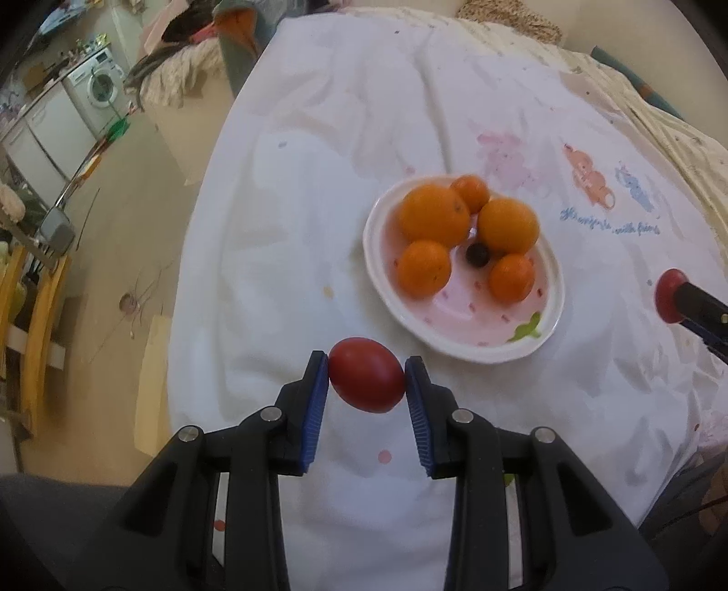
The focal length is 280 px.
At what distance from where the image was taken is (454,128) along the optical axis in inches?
13.00

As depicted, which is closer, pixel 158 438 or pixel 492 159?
pixel 492 159

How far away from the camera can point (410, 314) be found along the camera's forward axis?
0.677ft

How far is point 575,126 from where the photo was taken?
0.381 meters

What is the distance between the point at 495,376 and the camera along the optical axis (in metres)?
0.202

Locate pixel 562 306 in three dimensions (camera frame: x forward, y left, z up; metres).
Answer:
(0.212, -0.181, -0.013)

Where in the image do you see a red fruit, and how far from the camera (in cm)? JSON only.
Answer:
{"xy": [366, 382], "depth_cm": 11.3}

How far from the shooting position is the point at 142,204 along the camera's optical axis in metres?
0.919

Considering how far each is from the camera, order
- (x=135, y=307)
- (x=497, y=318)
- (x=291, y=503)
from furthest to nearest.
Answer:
(x=135, y=307)
(x=497, y=318)
(x=291, y=503)

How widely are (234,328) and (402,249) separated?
155 mm

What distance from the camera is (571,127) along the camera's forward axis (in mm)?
377

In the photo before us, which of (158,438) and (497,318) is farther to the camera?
(158,438)

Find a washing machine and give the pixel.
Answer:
[98,85]

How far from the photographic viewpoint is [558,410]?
0.187 m

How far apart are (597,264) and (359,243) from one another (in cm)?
28.2

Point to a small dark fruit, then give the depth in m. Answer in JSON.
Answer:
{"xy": [477, 254], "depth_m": 0.243}

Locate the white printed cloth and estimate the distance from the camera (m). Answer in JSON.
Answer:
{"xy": [318, 137], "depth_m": 0.283}

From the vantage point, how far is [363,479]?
6.34 inches

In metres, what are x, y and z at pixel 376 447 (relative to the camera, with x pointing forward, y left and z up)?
(0.174, -0.008, -0.108)

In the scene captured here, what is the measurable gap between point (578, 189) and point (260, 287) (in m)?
0.428

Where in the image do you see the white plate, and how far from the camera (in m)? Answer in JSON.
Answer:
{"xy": [458, 336], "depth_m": 0.212}

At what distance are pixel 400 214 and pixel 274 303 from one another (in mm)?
128
